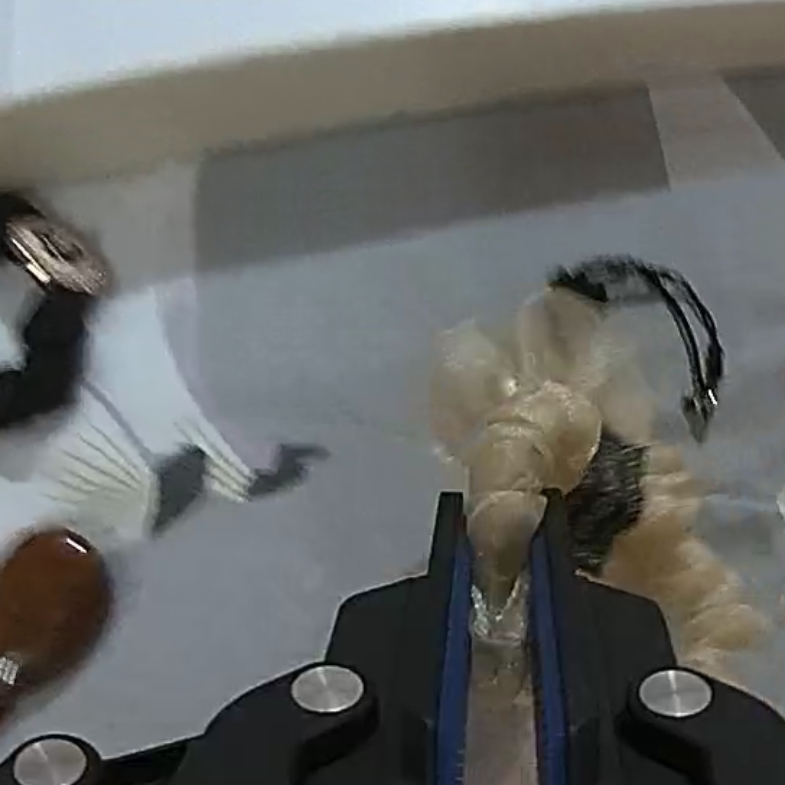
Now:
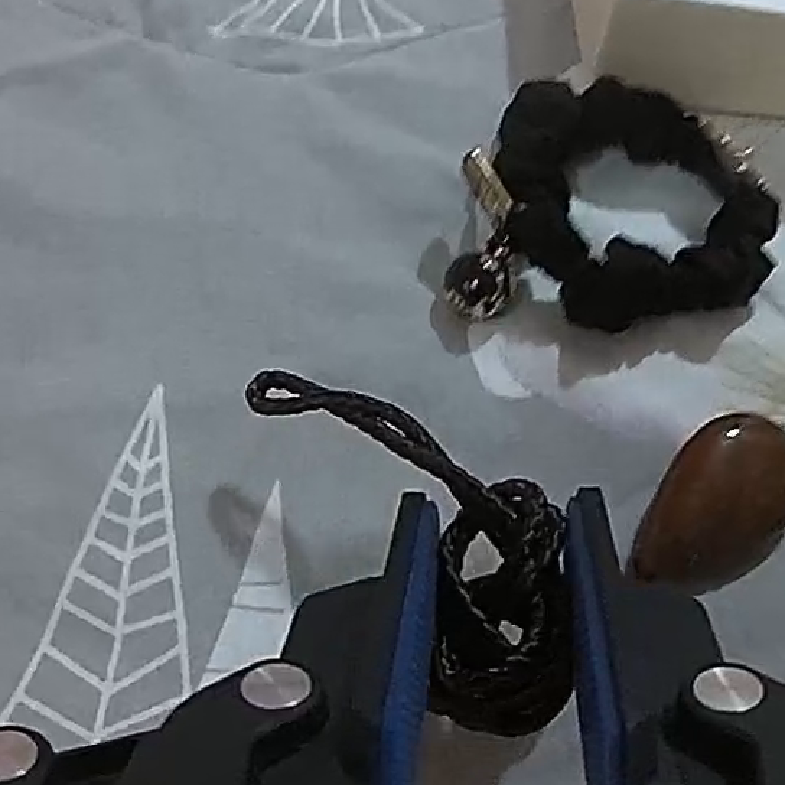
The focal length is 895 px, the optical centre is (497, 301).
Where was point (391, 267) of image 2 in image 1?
out of view
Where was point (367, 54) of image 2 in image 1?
out of view
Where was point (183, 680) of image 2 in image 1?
out of view
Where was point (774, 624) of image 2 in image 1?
[95, 734]
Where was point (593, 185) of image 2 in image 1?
out of view
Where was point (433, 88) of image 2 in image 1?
out of view
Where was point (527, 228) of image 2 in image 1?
out of view
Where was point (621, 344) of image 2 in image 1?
out of view
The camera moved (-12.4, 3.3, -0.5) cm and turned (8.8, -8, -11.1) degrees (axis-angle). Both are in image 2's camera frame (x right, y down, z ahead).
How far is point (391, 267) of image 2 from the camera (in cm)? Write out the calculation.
In image 1: out of view, so can't triangulate
Depth by eye ~ 17.8 cm
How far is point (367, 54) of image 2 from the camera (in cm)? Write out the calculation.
In image 1: out of view, so can't triangulate
Depth by eye ~ 21.2 cm
